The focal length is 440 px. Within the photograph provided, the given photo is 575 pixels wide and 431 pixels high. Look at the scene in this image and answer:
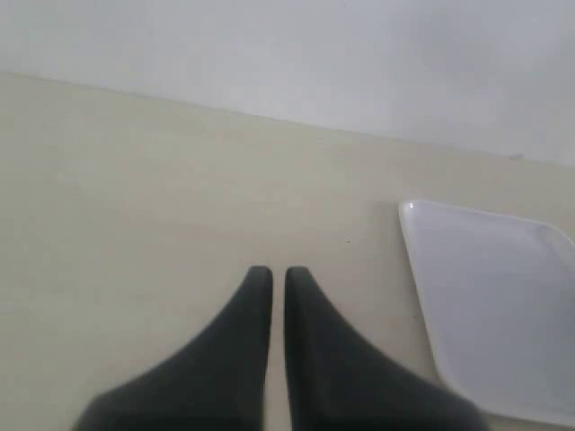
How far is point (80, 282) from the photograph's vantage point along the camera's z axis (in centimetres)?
34.1

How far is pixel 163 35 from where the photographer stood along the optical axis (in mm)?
549

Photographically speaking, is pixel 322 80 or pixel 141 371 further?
pixel 322 80

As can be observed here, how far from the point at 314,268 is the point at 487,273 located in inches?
6.67

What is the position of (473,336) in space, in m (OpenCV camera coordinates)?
(0.150, 0.112, 0.354)

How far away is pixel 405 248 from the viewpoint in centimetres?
42.9

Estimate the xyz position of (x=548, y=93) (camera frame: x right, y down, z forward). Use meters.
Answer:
(0.329, -0.127, 0.559)

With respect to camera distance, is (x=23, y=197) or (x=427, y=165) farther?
(x=427, y=165)

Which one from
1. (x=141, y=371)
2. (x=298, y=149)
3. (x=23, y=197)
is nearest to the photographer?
(x=141, y=371)

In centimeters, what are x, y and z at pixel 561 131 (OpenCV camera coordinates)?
(36.4, -8.4, 58.8)

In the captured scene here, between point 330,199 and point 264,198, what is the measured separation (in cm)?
7.2

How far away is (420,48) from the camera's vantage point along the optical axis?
53.7 centimetres

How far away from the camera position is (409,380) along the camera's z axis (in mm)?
68

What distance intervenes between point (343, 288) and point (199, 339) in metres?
0.306

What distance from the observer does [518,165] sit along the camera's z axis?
0.618 m

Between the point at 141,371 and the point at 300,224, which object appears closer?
the point at 141,371

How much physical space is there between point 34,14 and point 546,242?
2.130ft

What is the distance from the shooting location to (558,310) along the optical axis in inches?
15.44

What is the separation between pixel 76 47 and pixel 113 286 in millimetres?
369

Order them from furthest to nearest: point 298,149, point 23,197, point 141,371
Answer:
point 298,149, point 23,197, point 141,371

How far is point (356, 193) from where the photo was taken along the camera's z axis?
49.5 centimetres

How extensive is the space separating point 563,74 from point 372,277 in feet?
1.228

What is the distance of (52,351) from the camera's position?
292mm
